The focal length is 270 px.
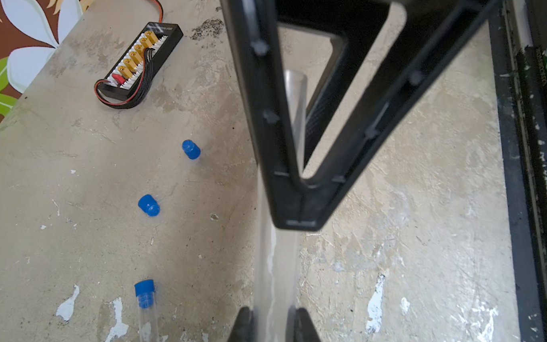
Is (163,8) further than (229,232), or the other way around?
(163,8)

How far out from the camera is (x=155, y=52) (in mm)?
401

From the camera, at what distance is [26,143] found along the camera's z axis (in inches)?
16.14

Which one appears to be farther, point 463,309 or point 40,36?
point 40,36

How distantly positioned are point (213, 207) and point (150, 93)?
21.3cm

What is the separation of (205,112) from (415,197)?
255 millimetres

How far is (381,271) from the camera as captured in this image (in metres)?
0.218

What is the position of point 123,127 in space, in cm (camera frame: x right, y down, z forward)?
(-20.6, -5.6, 37.1)

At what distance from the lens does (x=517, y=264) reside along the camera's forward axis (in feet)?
0.687

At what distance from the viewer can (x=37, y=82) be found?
1.588ft

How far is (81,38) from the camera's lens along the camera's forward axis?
517 mm

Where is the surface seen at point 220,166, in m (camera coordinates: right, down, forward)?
(-0.059, -0.005, 0.302)

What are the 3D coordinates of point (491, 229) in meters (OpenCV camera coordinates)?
(0.172, 0.043, 0.212)

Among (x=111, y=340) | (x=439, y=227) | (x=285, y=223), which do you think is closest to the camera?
(x=285, y=223)

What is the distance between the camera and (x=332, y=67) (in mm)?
107

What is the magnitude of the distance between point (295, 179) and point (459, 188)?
0.222 m

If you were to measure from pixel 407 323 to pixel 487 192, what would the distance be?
0.122m

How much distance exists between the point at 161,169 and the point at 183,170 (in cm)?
3.0

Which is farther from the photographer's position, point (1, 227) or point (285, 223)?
point (1, 227)

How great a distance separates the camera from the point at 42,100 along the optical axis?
45.2 cm

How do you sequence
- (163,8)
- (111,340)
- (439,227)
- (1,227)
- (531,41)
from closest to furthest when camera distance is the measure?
(439,227) < (111,340) < (531,41) < (1,227) < (163,8)

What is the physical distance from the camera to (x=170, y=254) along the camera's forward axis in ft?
0.882

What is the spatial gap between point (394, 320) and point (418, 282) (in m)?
0.033
